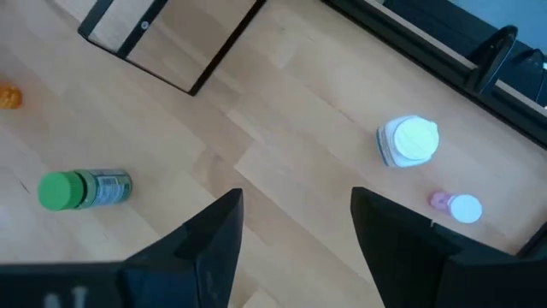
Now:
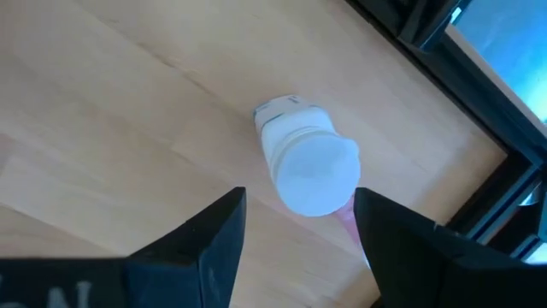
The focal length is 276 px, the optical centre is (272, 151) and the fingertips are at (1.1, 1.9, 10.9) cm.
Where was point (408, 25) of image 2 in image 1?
[469, 81]
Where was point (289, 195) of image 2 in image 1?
[401, 146]
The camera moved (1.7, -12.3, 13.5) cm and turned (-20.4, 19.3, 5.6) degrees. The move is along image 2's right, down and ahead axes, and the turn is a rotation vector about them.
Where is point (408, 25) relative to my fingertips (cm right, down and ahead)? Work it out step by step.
Match in image 1: (469, 81)
Lens distortion: small
Corrected for the turn = (469, 81) rotated by (20.4, -19.3, -5.6) degrees = (360, -32)
Parallax in y = -32 − 25 = -57 px
Pixels from centre = -32 − 151 = -183 px
Depth = (focal length × move down − pixels from centre × move ahead) / parallax = (276 × (-12.3) − (-183) × 13.5) / (-57) = (-3394.8 − (-2470.5)) / (-57) = -924.3 / (-57) = 16.2 cm
Right of the camera ≈ 8.0 cm
Down from the camera ≈ -7.5 cm
From the fingertips = (right, down, depth) − fingertips = (8.0, -7.5, 16.2) − (1.1, 1.9, 10.9) = (6.9, -9.4, 5.3) cm
If I closed now, would that point be between the fingertips? no
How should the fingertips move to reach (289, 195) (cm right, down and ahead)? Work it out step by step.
Match in image 1: (401, 146)
Lens distortion: small
Corrected for the turn = (401, 146) rotated by (20.4, -19.3, -5.6) degrees = (299, 39)
Parallax in y = 39 − 195 = -156 px
Pixels from centre = 39 − 151 = -112 px
Depth = (focal length × move down − pixels from centre × move ahead) / parallax = (276 × (-12.3) − (-112) × 13.5) / (-156) = (-3394.8 − (-1512)) / (-156) = -1882.8 / (-156) = 12.1 cm
Right of the camera = (x − centre x) × depth / focal length = (289 − 272) × 12.1 / 276 = 0.7 cm
Down from the camera = (y − centre y) × depth / focal length = (195 − 151) × 12.1 / 276 = 1.9 cm
From the fingertips = (right, down, depth) − fingertips = (0.7, 1.9, 12.1) − (1.1, 1.9, 10.9) = (-0.4, 0.0, 1.2) cm
If I closed now, would that point be between the fingertips? maybe
